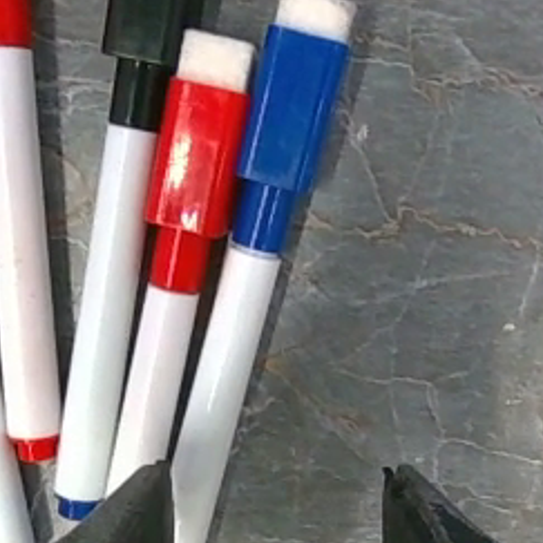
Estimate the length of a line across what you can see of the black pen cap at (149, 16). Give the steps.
Real size ≈ 1.4 cm
Opposite edges: (109, 11), (199, 24)
Apparent size = √((199 − 109)² + (24 − 11)²) = 91 px
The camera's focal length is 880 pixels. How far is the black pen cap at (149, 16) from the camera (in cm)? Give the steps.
Distance from the camera = focal length × real size / apparent size = 880 × 1.4 / 91 = 13.5 cm
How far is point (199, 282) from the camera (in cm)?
14.9
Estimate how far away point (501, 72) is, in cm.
14.3
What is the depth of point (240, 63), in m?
0.136
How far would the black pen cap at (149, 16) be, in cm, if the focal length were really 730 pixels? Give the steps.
Distance from the camera = focal length × real size / apparent size = 730 × 1.4 / 91 = 11.2 cm
